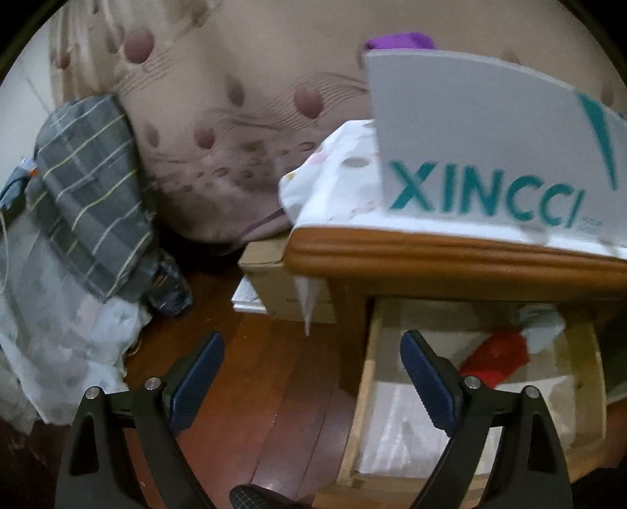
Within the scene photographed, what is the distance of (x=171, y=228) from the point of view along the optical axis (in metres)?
0.80

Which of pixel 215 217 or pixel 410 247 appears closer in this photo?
pixel 410 247

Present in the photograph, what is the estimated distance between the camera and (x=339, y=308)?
0.834 ft

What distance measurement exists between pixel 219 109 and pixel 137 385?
2.962 ft

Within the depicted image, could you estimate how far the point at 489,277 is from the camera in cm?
12.9

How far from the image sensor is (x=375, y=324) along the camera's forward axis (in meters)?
0.28

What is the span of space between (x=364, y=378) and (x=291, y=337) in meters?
0.46

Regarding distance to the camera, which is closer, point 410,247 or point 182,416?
point 182,416

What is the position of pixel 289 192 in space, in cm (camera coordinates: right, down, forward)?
(-4.7, -14.6, 46.2)

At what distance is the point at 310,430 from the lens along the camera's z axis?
1.538ft

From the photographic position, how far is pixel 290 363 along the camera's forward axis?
0.61 metres

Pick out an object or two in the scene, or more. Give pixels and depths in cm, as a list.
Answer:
- lettered box [490, 156]: 10.6 cm

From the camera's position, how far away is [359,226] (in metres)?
0.16

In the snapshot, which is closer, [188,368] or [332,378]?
[188,368]

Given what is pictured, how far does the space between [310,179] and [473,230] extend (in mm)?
359

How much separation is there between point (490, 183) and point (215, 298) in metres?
0.89

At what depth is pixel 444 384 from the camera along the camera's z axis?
2.61 inches

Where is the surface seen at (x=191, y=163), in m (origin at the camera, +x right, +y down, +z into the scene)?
(-0.328, -0.277, 0.550)
